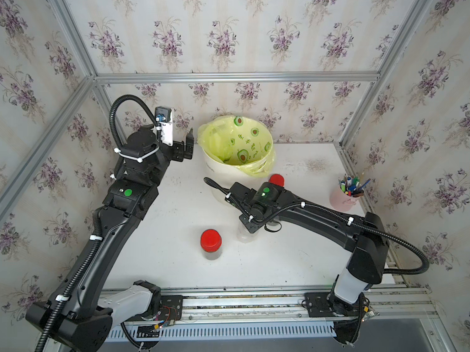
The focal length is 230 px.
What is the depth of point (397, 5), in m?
0.80
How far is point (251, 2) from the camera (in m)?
0.80
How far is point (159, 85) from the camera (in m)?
1.02
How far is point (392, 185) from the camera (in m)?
0.94
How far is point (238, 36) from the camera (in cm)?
87.9
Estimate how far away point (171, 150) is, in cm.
56.4
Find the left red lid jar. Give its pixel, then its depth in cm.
(211, 240), 77.2 cm
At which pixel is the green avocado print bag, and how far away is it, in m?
(246, 144), 0.957 m
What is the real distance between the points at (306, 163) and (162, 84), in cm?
78.6
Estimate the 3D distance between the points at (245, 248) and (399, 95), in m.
0.85
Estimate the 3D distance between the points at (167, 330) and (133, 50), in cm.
100.4
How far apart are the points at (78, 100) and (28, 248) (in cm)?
50.4
